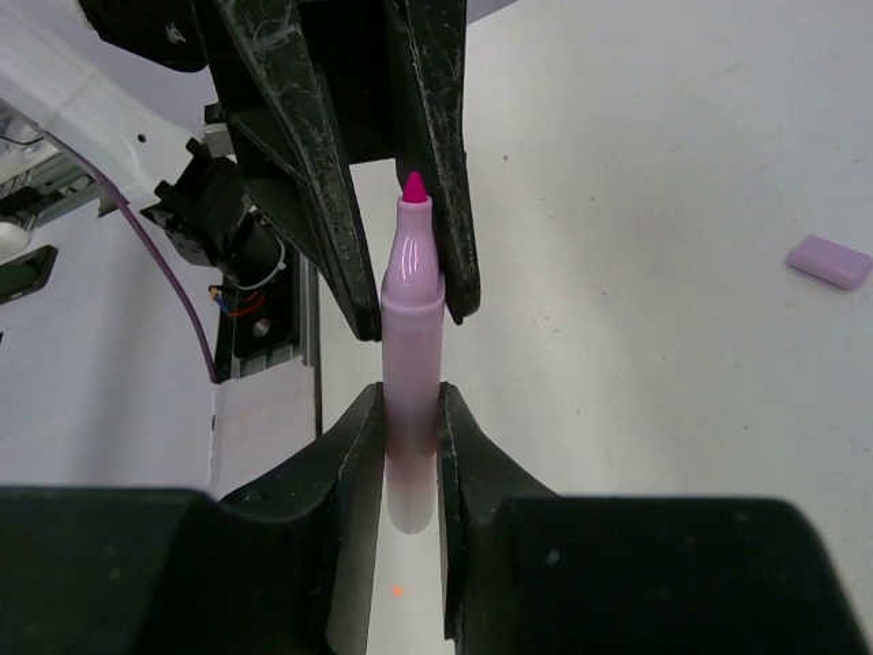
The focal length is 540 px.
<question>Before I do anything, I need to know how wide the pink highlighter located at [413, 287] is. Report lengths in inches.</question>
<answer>0.5in</answer>
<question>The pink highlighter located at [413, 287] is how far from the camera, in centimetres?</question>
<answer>11.4cm</answer>
